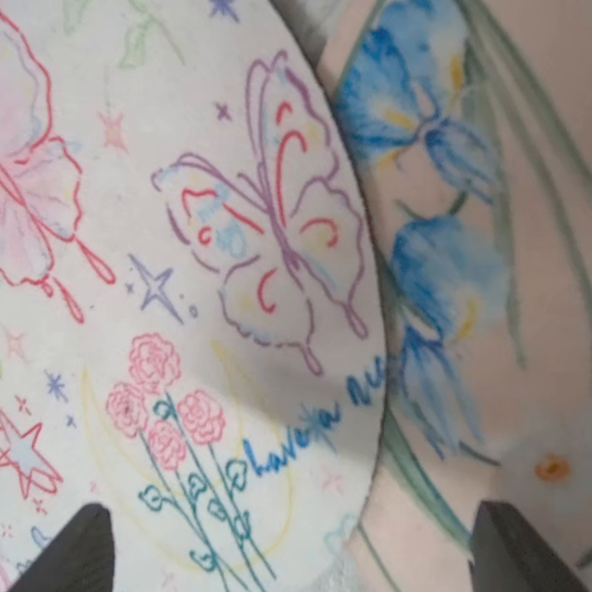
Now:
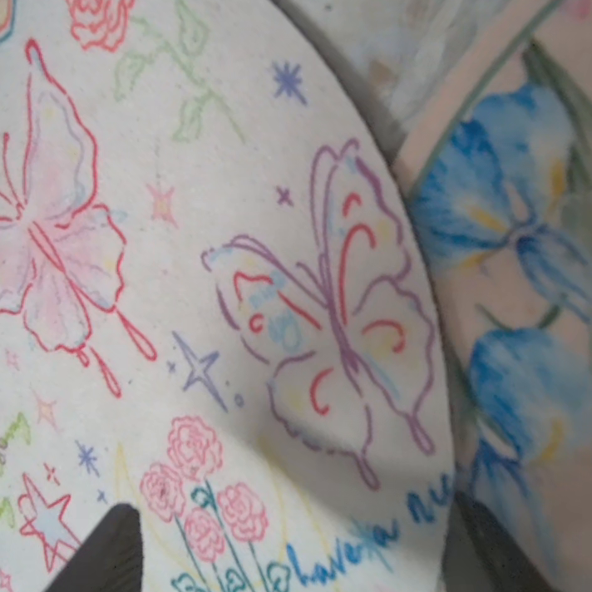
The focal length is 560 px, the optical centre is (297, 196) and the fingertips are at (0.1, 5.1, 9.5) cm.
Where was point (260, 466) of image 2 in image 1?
[215, 370]
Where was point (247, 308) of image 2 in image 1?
[195, 223]
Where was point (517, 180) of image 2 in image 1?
[422, 79]
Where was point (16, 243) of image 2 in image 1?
out of view
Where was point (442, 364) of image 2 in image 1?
[371, 253]
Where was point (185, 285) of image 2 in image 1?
[138, 207]
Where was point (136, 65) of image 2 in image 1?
out of view
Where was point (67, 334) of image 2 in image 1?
[31, 267]
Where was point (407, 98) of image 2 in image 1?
[320, 3]
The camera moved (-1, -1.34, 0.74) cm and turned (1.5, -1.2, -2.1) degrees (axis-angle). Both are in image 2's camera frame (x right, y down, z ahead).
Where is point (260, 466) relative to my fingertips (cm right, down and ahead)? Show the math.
Match in image 1: (215, 370)
Lens distortion: small
Corrected for the turn = (215, 370) rotated by (-1.5, 1.2, 2.1) degrees = (220, 383)
Shift in y = 383 − 466 = -83 px
Pixels from centre = 383 − 196 = 187 px
Depth = (focal length × move down − pixels from centre × move ahead) / shift = (560 × (-1.34) − 187 × 0.74) / (-83) = (-750.4 − 138.38) / (-83) = -888.78 / (-83) = 10.7 cm
Right of the camera ≈ -0.7 cm
Down from the camera ≈ 4.8 cm
From the fingertips = (right, down, depth) − fingertips = (-0.7, 4.8, 10.7) − (0.1, 5.1, 9.5) = (-0.8, -0.3, 1.2) cm
Would closing now pinch that exact spot? maybe
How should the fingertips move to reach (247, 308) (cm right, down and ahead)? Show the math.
Match in image 1: (195, 223)
Lens distortion: small
Corrected for the turn = (195, 223) rotated by (-1.5, 1.2, 2.1) degrees = (206, 234)
Shift in y = 234 − 308 = -74 px
Pixels from centre = 234 − 196 = 38 px
Depth = (focal length × move down − pixels from centre × move ahead) / shift = (560 × (-1.34) − 38 × 0.74) / (-74) = (-750.4 − 28.12) / (-74) = -778.52 / (-74) = 10.5 cm
Right of the camera = (x − centre x) × depth / focal length = (247 − 297) × 10.5 / 560 = -0.9 cm
Down from the camera = (y − centre y) × depth / focal length = (308 − 196) × 10.5 / 560 = 2.1 cm
From the fingertips = (right, down, depth) − fingertips = (-0.9, 2.1, 10.5) − (0.1, 5.1, 9.5) = (-1.0, -3.0, 1.0) cm
Would closing now pinch that exact spot? no
